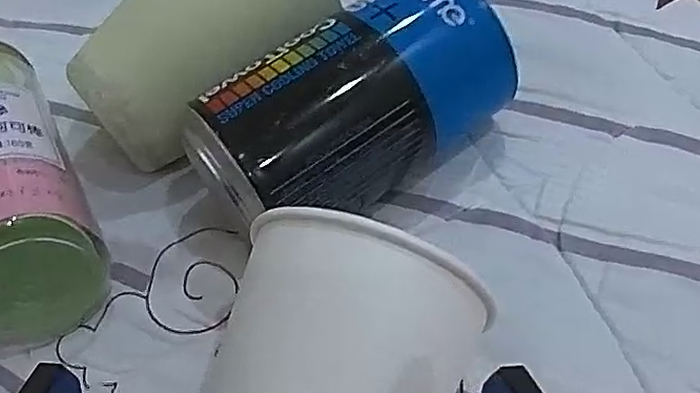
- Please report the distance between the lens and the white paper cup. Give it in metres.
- 0.142 metres.
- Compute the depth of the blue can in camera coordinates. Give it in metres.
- 0.204 metres.
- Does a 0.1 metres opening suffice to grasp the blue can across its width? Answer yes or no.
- Yes.
